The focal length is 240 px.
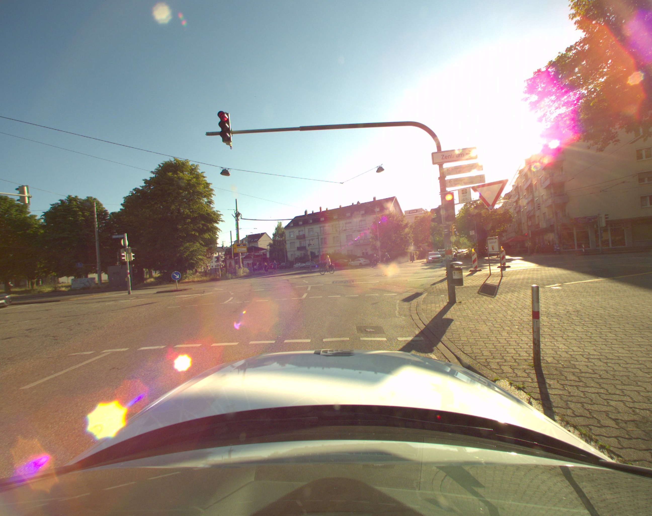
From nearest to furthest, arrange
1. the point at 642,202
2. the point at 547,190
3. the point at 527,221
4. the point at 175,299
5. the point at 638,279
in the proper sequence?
the point at 638,279, the point at 175,299, the point at 642,202, the point at 547,190, the point at 527,221

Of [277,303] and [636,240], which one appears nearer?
[277,303]

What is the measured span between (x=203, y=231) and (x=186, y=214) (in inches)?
110

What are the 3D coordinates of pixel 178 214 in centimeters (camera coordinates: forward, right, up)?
(3063, -1909, 525)

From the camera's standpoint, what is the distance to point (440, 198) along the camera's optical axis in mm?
7088

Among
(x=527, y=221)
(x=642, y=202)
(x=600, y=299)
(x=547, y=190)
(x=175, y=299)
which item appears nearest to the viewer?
(x=600, y=299)

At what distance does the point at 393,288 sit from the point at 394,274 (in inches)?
248

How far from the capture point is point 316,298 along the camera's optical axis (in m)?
8.94

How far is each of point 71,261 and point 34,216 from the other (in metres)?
9.88

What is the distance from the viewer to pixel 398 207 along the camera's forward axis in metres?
73.2

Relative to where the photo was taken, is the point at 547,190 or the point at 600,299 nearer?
the point at 600,299

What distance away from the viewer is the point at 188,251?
30.4 metres

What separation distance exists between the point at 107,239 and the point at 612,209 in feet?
229

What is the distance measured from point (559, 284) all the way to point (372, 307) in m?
6.17

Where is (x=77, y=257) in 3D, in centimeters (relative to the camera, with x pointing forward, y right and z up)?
(3600, -3735, -15)

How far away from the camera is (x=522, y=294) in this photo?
22.6 ft

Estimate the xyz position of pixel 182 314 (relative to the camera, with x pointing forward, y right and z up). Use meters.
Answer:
(7.91, -4.78, -1.83)

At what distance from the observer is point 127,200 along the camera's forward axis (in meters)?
26.7

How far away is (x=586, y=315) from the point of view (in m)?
4.65

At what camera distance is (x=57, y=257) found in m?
34.6

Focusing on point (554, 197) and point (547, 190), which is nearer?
point (554, 197)

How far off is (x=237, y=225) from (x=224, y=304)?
2607 centimetres

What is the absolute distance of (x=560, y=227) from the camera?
3020 cm
